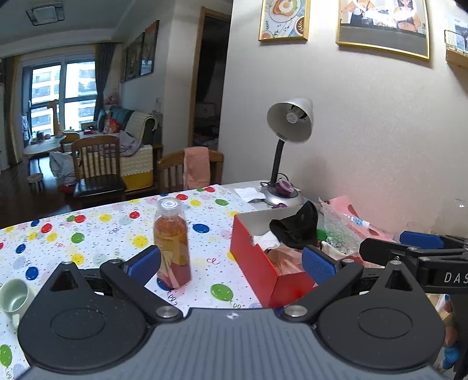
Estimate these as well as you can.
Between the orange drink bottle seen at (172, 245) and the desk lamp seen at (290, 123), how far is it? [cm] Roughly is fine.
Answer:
Around 47 cm
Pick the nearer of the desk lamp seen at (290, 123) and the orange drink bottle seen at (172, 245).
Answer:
The orange drink bottle
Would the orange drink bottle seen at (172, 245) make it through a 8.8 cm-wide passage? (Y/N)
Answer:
Y
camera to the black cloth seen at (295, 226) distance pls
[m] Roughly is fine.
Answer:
Around 0.46 m
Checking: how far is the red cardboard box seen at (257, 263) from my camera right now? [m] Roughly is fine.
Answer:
Around 0.40 m
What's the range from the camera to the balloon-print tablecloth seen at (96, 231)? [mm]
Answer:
Around 524 mm
